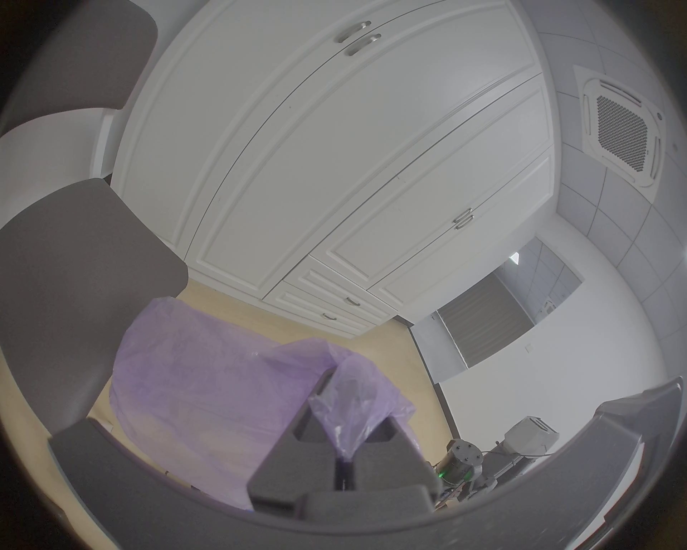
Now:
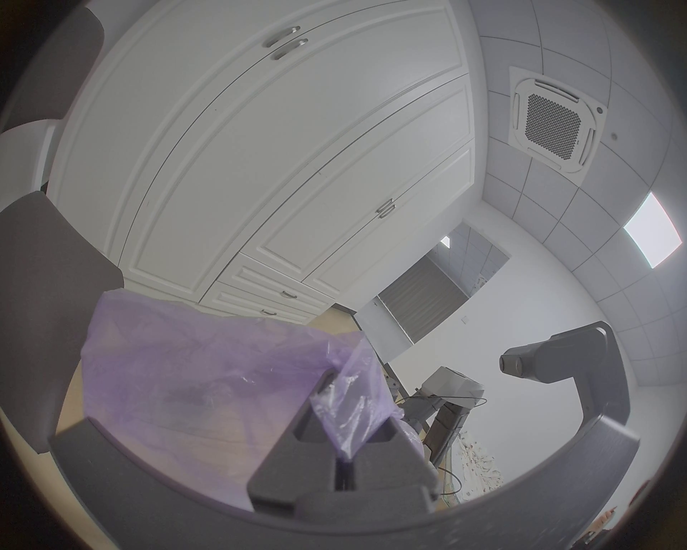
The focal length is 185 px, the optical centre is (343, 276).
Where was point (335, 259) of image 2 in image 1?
[404, 269]
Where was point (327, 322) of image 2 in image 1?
[384, 333]
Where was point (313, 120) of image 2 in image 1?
[393, 120]
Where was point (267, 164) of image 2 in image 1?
[344, 166]
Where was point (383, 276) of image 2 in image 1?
[446, 290]
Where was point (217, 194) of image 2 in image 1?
[291, 195]
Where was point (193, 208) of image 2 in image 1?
[266, 207]
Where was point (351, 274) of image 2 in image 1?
[418, 287]
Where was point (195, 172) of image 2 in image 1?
[269, 170]
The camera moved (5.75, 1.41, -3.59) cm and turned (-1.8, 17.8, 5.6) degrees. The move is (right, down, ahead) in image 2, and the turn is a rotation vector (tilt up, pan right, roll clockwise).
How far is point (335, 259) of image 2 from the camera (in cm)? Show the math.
Same point in image 1: (404, 269)
Lens distortion: small
Without the rotation = (404, 269) rotated by (1.8, -17.8, -5.6) degrees = (343, 261)
Parallax in x = 343 − 335 = 8 px, too small to triangulate
Estimated depth ≈ 101.8 cm
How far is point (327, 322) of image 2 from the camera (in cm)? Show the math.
Same point in image 1: (384, 333)
Lens distortion: small
Without the rotation = (384, 333) rotated by (1.8, -17.8, -5.6) degrees = (331, 324)
Parallax in x = 331 − 327 = 4 px, too small to triangulate
Estimated depth ≈ 203.8 cm
